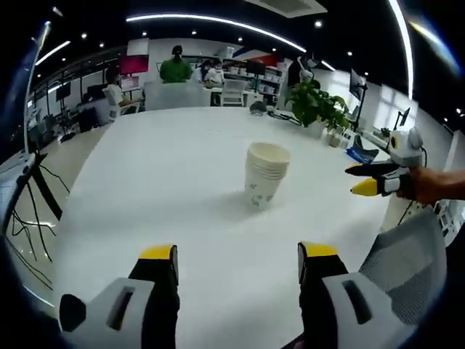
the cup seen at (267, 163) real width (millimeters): 61
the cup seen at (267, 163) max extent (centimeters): 12.3
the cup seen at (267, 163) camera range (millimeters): 227
